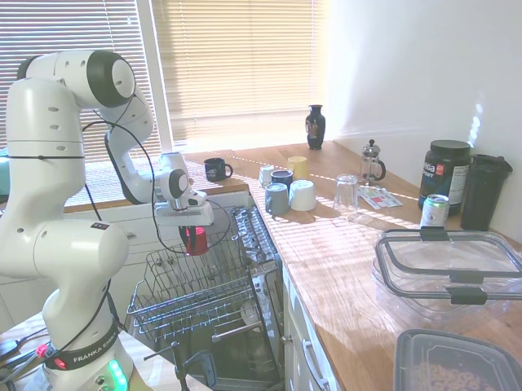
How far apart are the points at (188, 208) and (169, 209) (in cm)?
7.9
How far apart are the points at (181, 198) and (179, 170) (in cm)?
11.1
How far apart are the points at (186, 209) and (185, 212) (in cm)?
1.2
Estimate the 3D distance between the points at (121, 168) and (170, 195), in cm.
14.9
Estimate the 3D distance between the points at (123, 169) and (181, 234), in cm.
33.4
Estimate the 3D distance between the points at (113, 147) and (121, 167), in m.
0.071
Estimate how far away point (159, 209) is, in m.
1.086
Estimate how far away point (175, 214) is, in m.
1.081
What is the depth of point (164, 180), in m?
0.917
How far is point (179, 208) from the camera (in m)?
1.057
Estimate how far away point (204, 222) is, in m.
1.072
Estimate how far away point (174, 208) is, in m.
1.059
